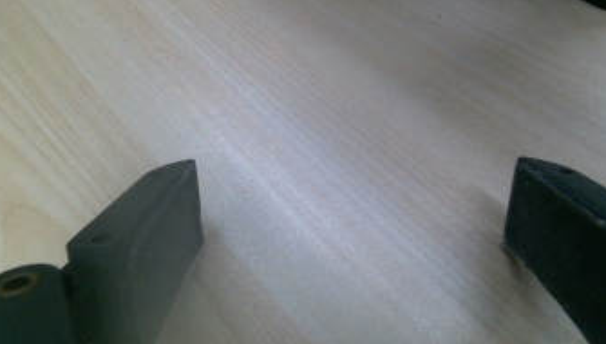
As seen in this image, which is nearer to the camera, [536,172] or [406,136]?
[536,172]

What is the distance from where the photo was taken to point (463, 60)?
0.127 m

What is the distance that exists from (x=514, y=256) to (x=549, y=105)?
51mm

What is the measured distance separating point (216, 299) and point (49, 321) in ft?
0.158

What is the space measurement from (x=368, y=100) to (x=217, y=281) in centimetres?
6.8

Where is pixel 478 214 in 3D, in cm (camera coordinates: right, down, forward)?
(4.7, 1.1, 10.4)

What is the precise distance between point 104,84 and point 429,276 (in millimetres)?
116

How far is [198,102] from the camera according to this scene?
0.125 metres

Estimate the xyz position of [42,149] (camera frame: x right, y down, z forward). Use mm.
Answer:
(-78, -7, 120)

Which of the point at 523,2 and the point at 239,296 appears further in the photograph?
the point at 523,2

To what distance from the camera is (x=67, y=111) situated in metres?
0.126

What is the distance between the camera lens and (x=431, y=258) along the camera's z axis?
0.099 metres

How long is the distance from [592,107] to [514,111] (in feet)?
0.080

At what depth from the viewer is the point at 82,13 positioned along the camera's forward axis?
14.6cm

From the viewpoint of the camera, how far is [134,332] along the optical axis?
2.56 inches

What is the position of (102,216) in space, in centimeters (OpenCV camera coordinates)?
(-3.4, 0.8, 6.9)

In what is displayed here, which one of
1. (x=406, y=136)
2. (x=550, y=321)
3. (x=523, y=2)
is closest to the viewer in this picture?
(x=550, y=321)

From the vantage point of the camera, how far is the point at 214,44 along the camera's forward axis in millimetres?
136

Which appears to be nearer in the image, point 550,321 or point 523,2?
point 550,321

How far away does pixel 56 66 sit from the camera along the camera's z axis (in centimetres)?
13.5

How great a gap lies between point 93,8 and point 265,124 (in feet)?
0.283

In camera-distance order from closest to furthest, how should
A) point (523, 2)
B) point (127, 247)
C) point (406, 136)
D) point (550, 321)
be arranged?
point (127, 247) < point (550, 321) < point (406, 136) < point (523, 2)

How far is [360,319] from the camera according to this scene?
0.308ft
